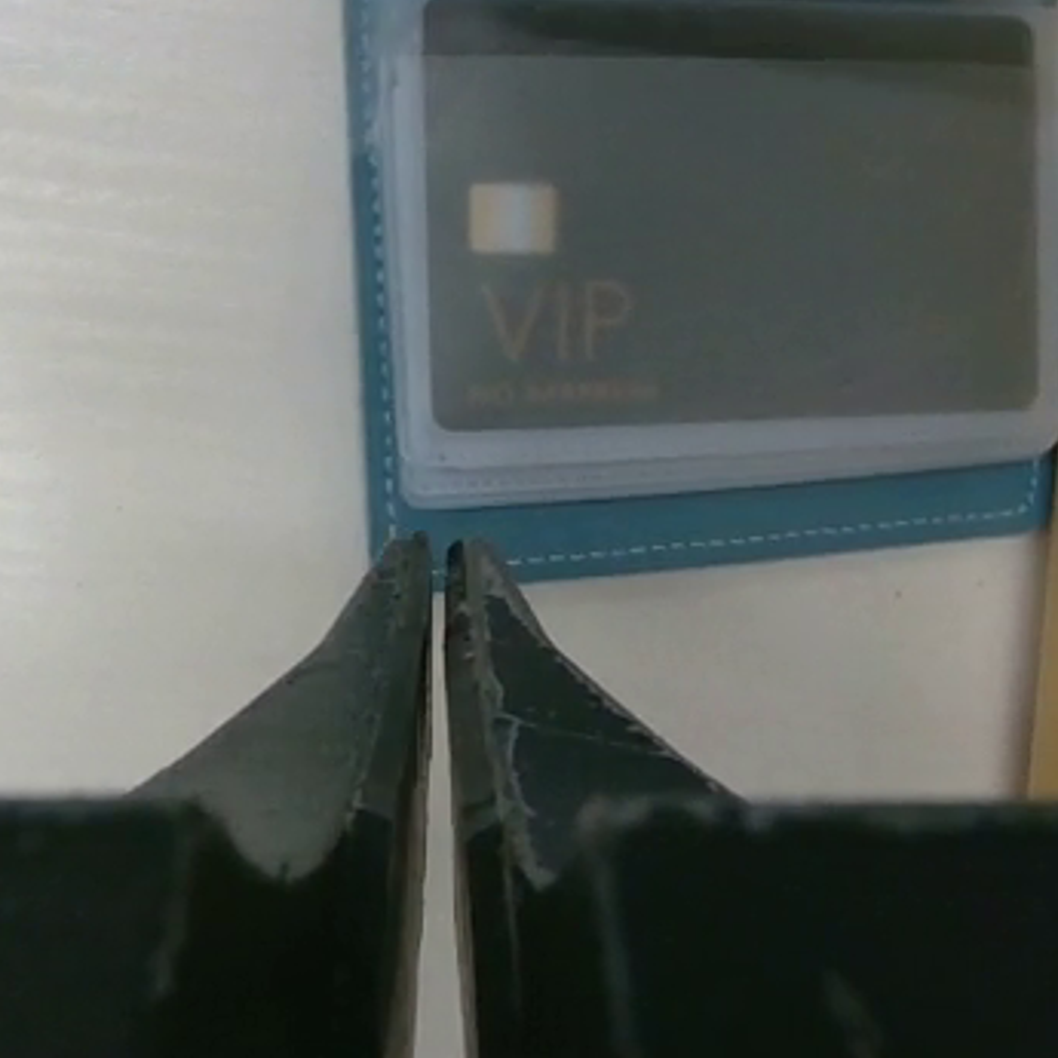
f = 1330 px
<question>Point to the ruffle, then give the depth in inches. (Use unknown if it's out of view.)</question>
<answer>unknown</answer>
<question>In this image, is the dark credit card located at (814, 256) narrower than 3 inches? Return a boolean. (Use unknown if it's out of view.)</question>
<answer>True</answer>
